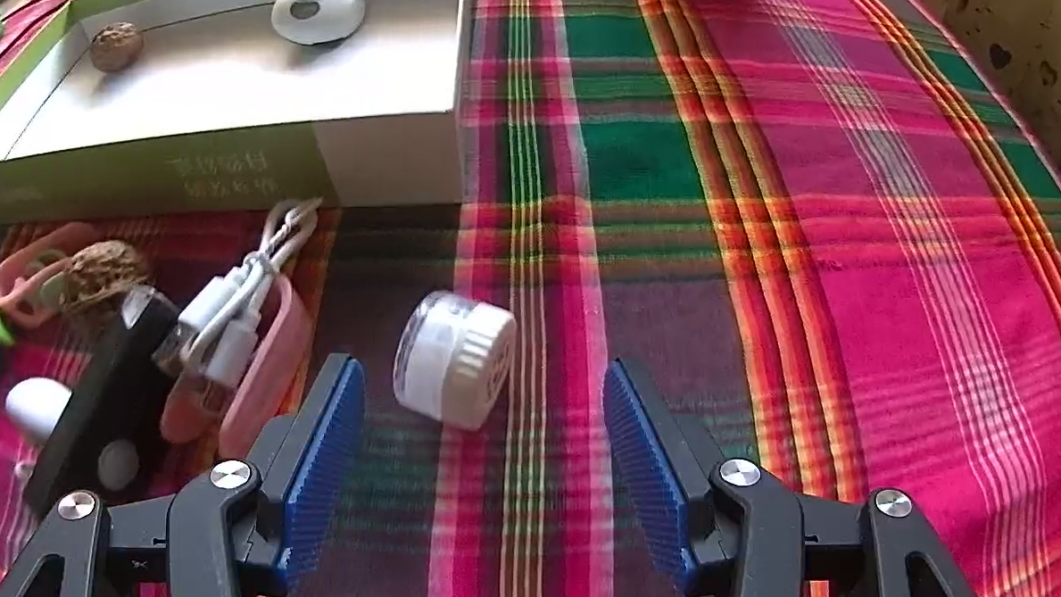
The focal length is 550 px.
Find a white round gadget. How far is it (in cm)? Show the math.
Pixel: (455, 348)
Endpoints: (430, 416), (476, 301)
Size in the image = sqrt((476 - 430)^2 + (416 - 301)^2) = 124 px
Physical size: about 2.6 cm
Distance = focal length * physical size / size in the image = 550 * 2.6 / 124 = 11.5 cm
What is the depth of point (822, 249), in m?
0.14
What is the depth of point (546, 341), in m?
0.13
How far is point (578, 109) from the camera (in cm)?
18.8
